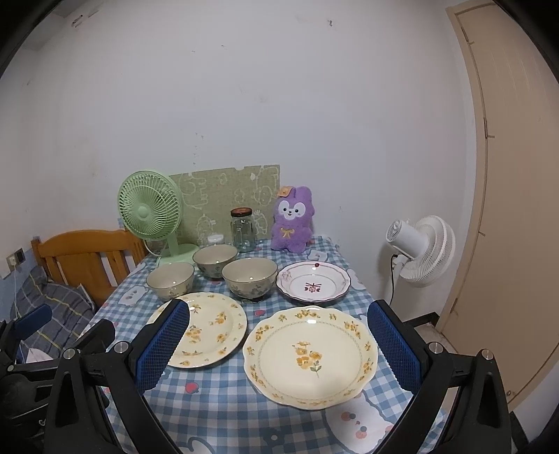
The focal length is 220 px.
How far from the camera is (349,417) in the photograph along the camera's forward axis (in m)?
0.209

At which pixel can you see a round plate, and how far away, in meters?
(206, 328), 0.390 meters

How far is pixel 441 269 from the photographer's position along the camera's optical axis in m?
0.579

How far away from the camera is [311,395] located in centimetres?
24.5

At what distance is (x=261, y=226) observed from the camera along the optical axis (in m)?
0.800

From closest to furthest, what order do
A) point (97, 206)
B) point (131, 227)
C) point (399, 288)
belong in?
point (131, 227)
point (97, 206)
point (399, 288)

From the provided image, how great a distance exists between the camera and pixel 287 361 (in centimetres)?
31.3

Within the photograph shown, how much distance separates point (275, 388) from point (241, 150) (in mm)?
688

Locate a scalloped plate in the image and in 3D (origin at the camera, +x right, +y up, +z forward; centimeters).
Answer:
(310, 352), at (5.5, -19.2, 32.9)

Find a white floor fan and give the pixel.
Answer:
(423, 250)

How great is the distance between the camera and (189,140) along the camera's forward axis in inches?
25.74

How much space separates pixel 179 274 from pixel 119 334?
22.5cm

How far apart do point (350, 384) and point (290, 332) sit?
0.498 ft

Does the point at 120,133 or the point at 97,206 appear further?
the point at 97,206

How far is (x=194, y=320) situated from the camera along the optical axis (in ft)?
1.344

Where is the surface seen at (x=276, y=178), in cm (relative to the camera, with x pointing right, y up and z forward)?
(-0.6, 21.5, 74.0)

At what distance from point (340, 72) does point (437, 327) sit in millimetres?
1556

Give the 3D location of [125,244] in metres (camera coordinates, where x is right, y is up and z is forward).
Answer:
(-0.626, -0.020, 0.726)

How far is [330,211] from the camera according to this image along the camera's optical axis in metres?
0.800

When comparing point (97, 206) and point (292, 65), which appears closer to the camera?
point (292, 65)
